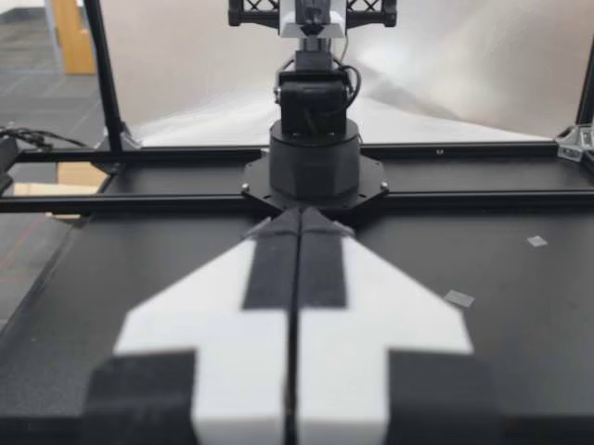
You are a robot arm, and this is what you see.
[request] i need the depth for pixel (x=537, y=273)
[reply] I'd say 67 cm.
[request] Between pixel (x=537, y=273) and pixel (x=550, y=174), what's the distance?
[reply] Estimated: 30 cm.
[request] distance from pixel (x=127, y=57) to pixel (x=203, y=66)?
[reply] Approximately 13 cm.
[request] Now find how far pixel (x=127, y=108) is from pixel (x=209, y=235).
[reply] About 38 cm, straight-line.
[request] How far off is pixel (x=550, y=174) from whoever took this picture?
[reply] Roughly 91 cm.
